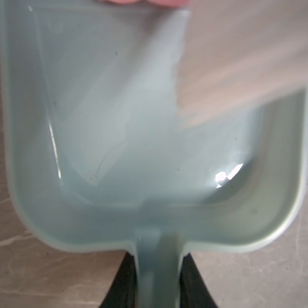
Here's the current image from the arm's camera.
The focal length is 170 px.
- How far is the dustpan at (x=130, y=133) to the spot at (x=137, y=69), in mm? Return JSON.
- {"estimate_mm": 29}
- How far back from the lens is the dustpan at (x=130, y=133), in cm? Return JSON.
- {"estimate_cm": 8.9}
